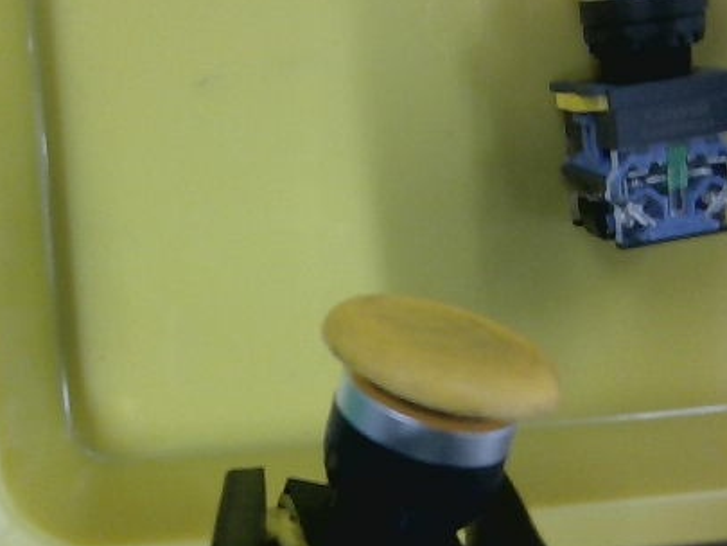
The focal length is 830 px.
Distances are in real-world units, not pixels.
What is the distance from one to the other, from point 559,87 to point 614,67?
0.017m

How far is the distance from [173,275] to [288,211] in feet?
0.115

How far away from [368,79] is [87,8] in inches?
2.91

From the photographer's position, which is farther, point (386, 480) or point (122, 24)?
point (122, 24)

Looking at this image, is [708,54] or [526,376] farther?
[708,54]

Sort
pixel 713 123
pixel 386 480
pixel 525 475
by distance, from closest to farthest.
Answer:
pixel 386 480 → pixel 713 123 → pixel 525 475

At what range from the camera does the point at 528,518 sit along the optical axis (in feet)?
0.462

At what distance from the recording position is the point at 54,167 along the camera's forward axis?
20.8cm

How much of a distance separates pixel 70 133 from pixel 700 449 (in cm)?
18.9

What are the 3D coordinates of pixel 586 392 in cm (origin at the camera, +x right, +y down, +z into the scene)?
(6.3, 3.4, 24.7)

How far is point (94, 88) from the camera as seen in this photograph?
20.6cm

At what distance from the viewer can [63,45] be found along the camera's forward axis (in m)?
0.202

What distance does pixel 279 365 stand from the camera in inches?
9.06

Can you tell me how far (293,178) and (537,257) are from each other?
7.1 centimetres

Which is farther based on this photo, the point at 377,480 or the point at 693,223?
the point at 693,223

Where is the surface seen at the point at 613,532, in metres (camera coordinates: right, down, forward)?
(0.063, 0.066, 0.223)

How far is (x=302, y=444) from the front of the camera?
0.236 m

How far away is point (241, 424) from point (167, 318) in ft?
0.119

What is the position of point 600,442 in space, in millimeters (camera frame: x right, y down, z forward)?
(65, 47, 241)

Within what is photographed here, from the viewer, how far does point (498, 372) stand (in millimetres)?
140

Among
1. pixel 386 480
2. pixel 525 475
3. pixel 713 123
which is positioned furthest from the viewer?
pixel 525 475

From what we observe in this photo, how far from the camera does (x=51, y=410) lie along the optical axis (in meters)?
0.214

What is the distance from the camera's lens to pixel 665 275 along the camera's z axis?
243mm
